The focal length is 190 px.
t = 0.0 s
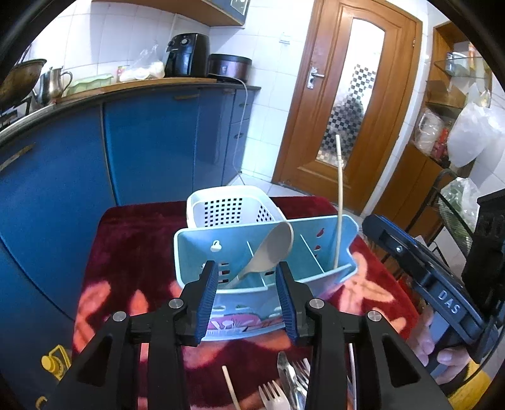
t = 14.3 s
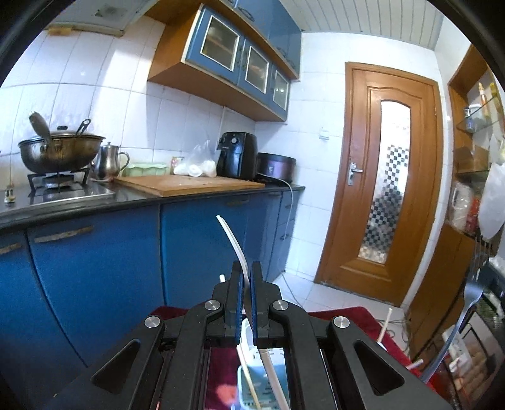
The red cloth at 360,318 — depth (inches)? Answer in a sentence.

The camera sees the red cloth at 360,318 at a depth of 16.0 inches.

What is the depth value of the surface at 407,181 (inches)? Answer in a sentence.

The estimated depth of the surface at 407,181 from the camera is 42.1 inches.

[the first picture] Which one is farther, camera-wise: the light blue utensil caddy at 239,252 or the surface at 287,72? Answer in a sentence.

Comparing the light blue utensil caddy at 239,252 with the surface at 287,72, the object at greater depth is the surface at 287,72.

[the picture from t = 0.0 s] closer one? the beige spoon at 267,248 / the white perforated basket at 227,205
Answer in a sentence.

Depth-wise, of the beige spoon at 267,248 and the white perforated basket at 227,205, the nearer is the beige spoon.

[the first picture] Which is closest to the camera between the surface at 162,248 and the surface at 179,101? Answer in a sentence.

The surface at 162,248 and the surface at 179,101 differ in depth, and the closer of them is the surface at 162,248.

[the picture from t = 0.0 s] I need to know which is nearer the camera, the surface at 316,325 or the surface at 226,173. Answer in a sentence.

Comparing the surface at 316,325 with the surface at 226,173, the nearer to the camera is the surface at 316,325.

